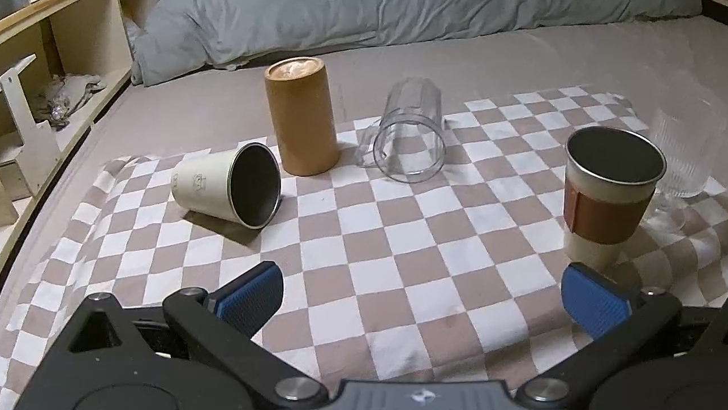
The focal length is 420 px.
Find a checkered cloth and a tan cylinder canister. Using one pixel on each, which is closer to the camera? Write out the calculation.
Checkered cloth: pixel (401, 264), depth ≈ 36.0 cm
Tan cylinder canister: pixel (302, 116), depth ≈ 43.8 cm
Compare the depths: 36.0 < 43.8
Closer to the camera: checkered cloth
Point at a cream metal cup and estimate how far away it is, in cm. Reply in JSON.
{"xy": [228, 186], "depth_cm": 35.4}
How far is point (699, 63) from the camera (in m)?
0.934
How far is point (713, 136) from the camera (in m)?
0.308
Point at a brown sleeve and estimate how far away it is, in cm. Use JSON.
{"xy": [610, 201], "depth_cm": 29.1}
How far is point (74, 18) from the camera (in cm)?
82.7
